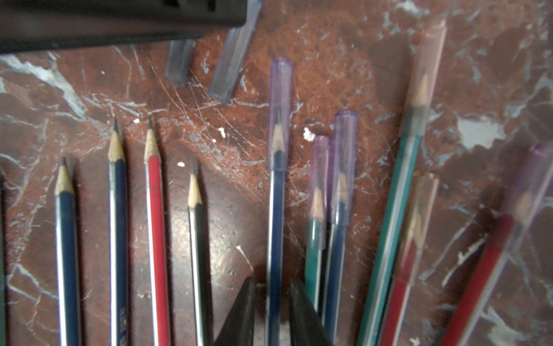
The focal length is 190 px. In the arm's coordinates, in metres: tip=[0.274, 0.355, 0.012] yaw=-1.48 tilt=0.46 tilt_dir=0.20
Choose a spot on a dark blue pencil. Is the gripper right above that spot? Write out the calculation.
Dark blue pencil: pixel (276, 233)
Going straight down, the gripper lands at: (272, 285)
Gap right in the picture: about 0.002 m
Gap up in the picture: about 0.025 m
Picture right, in the arm's axes = (cos(yaw), sin(yaw)) = (cos(-1.48), sin(-1.48)) = (0.091, -0.996)
Picture up, in the arm's axes = (-sin(yaw), cos(yaw)) = (0.996, 0.091)
Move = gap right * picture right + gap up * picture up = 0.002 * (0.091, -0.996) + 0.025 * (0.996, 0.091) = (0.025, 0.000) m
Target = tip + move = (0.274, 0.355) + (0.025, 0.000) = (0.299, 0.355) m
Distance to move = sqrt(0.025^2 + 0.000^2) = 0.025 m
Lined up (within 0.02 m)? 0.025 >= 0.02, so no
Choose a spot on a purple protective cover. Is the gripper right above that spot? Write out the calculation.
Purple protective cover: pixel (281, 99)
Going straight down, the gripper lands at: (272, 285)
Gap right in the picture: about 0.005 m
Gap up in the picture: about 0.083 m
Picture right, in the arm's axes = (cos(yaw), sin(yaw)) = (cos(-1.48), sin(-1.48)) = (0.091, -0.996)
Picture up, in the arm's axes = (-sin(yaw), cos(yaw)) = (0.996, 0.091)
Move = gap right * picture right + gap up * picture up = 0.005 * (0.091, -0.996) + 0.083 * (0.996, 0.091) = (0.083, 0.003) m
Target = tip + move = (0.274, 0.355) + (0.083, 0.003) = (0.357, 0.358) m
Distance to move = sqrt(0.083^2 + 0.003^2) = 0.083 m
Lined up (within 0.02 m)? 0.083 >= 0.02, so no
